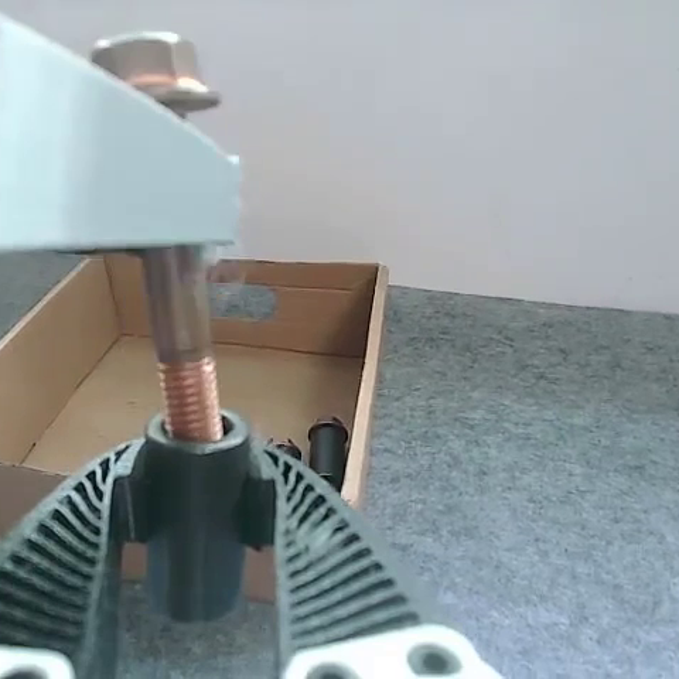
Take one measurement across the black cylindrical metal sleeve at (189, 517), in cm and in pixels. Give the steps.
Real size ≈ 1.7 cm
Edges: (149, 520), (240, 515)
Size in the image = √((240 - 149)² + (520 - 515)²) = 91 px
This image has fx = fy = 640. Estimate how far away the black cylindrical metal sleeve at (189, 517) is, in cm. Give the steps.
Distance = focal length · real size / size in the image = 640 · 1.7 / 91 = 12.0 cm
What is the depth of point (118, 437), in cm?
34.6
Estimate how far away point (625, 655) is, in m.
0.24
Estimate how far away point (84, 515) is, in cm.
10.1
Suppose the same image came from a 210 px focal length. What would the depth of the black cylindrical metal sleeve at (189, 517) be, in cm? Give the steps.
Distance = focal length · real size / size in the image = 210 · 1.7 / 91 = 3.9 cm
